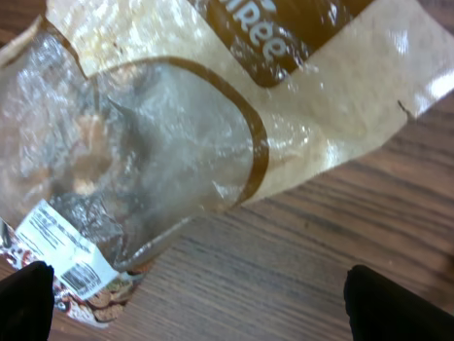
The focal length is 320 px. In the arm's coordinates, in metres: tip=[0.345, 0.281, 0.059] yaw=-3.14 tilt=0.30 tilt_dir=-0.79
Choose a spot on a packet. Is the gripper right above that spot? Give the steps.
Packet: at (169, 101)
Where the gripper would land: (235, 207)
Error right in the image ≈ -0.024 m
Error up in the image ≈ 0.052 m
Image right, in the arm's axes = (cos(yaw), sin(yaw)) = (cos(-3.14), sin(-3.14)) = (-1.000, -0.002)
Image up, in the arm's axes = (-sin(yaw), cos(yaw)) = (0.002, -1.000)
Move = error right * image right + error up * image up = -0.024 * (-1.000, -0.002) + 0.052 * (0.002, -1.000) = (0.024, -0.052) m
Goal = tip + move = (0.345, 0.281) + (0.024, -0.052) = (0.369, 0.229) m
Length of the move = sqrt(0.024^2 + (-0.052)^2) = 0.057 m
Lined up (within 0.02 m)? 0.057 >= 0.02, so no
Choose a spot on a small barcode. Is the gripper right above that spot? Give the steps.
Small barcode: at (81, 278)
Where the gripper would land: (235, 207)
Error right in the image ≈ -0.070 m
Error up in the image ≈ -0.031 m
Image right, in the arm's axes = (cos(yaw), sin(yaw)) = (cos(-3.14), sin(-3.14)) = (-1.000, -0.002)
Image up, in the arm's axes = (-sin(yaw), cos(yaw)) = (0.002, -1.000)
Move = error right * image right + error up * image up = -0.070 * (-1.000, -0.002) + (-0.031) * (0.002, -1.000) = (0.070, 0.031) m
Goal = tip + move = (0.345, 0.281) + (0.070, 0.031) = (0.415, 0.312) m
Length of the move = sqrt(0.070^2 + 0.031^2) = 0.077 m
Lined up (within 0.02 m)? 0.077 >= 0.02, so no
